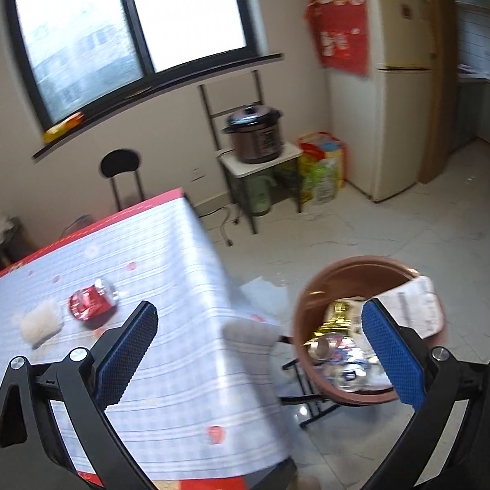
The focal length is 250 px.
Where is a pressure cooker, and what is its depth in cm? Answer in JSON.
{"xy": [253, 127], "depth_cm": 111.3}
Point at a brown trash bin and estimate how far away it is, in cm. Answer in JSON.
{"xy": [367, 277], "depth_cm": 43.2}
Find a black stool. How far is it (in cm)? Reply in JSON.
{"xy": [123, 160], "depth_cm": 97.7}
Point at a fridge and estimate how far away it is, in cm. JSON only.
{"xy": [381, 112], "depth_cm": 110.1}
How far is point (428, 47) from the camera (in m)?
0.902
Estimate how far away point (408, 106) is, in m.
1.110
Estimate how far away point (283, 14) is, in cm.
110.6
